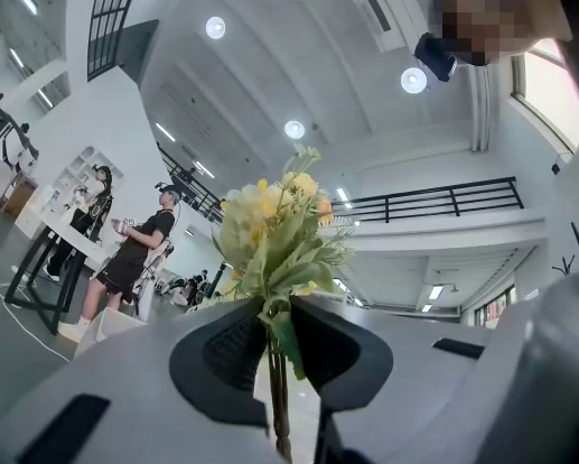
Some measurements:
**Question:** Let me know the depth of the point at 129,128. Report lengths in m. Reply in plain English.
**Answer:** 2.08 m, roughly.

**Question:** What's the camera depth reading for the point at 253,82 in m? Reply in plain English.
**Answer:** About 3.85 m from the camera.

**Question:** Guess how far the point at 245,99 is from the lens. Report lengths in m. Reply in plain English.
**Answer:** 4.37 m.

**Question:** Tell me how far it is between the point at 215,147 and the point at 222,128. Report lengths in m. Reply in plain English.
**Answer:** About 1.06 m apart.

